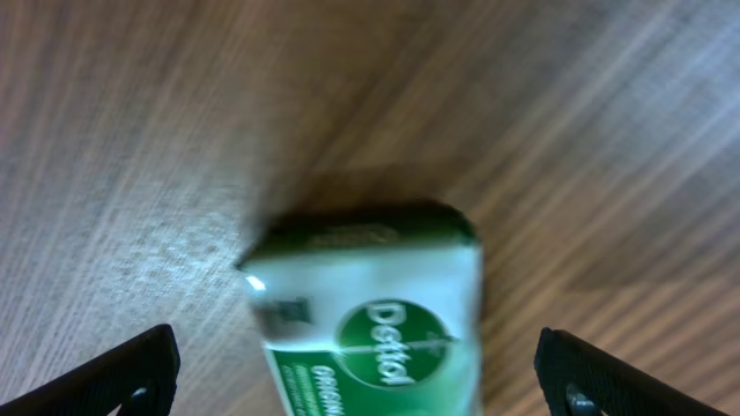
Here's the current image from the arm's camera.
Checking: how far is the spot at x=288, y=158 from the spot at x=197, y=339? (Unit: inches)
Roughly 3.0 inches
Of the spot at x=217, y=27 and the spot at x=197, y=339, which has the smaller depth?
The spot at x=217, y=27
How far away from the viewer does the spot at x=236, y=154 sit? (Unit: inches)
Roughly 4.1 inches
Let me know the depth of the spot at x=659, y=334. (Unit: inches)
Roughly 4.4 inches
How far does the camera sit from the spot at x=689, y=349? (Unit: inches)
Roughly 4.5 inches
What is the distance between the camera and the spot at x=490, y=123? (Unit: inches)
Roughly 3.7 inches
Check: the spot at x=288, y=158 nearer than 2 inches to camera? Return a boolean.
False
